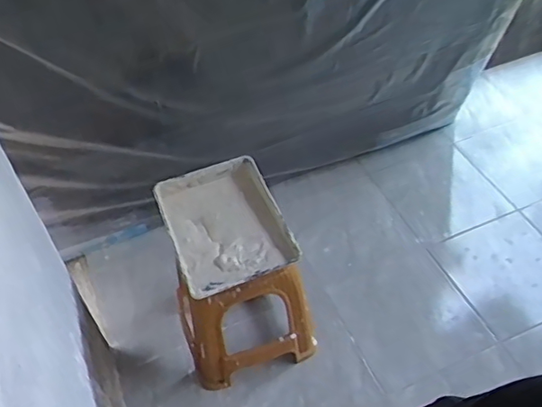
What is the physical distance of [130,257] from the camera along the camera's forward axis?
189.7 cm

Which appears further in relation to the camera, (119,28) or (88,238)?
(88,238)

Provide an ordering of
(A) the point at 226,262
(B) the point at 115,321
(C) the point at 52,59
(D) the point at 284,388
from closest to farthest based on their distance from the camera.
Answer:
(C) the point at 52,59 → (A) the point at 226,262 → (D) the point at 284,388 → (B) the point at 115,321

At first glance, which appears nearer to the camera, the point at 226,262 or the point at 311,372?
the point at 226,262

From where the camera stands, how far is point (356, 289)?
183.0 cm

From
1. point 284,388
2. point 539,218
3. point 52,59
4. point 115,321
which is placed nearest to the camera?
point 52,59

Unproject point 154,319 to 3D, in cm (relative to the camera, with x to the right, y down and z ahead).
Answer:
(-37.9, 37.6, 180.1)

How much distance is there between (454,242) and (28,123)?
1.477 m

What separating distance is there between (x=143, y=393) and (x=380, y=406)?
0.679m

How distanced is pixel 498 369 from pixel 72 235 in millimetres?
1354

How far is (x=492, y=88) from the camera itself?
247.5 cm

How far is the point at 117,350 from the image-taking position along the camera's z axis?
5.609 ft

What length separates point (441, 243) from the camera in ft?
6.676

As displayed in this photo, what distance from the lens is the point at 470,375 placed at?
1613mm

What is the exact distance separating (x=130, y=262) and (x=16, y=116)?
739mm

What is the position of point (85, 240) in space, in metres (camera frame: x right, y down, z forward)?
(-0.606, 0.122, 1.806)

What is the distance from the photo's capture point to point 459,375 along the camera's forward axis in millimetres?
1620

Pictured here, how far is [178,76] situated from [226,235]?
43.1 centimetres

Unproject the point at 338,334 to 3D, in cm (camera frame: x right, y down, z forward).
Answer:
(21.0, 41.1, 173.6)

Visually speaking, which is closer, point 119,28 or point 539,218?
point 119,28

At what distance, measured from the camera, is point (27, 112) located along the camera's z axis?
1290mm

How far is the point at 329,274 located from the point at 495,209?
735 millimetres

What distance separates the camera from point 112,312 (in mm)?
1805
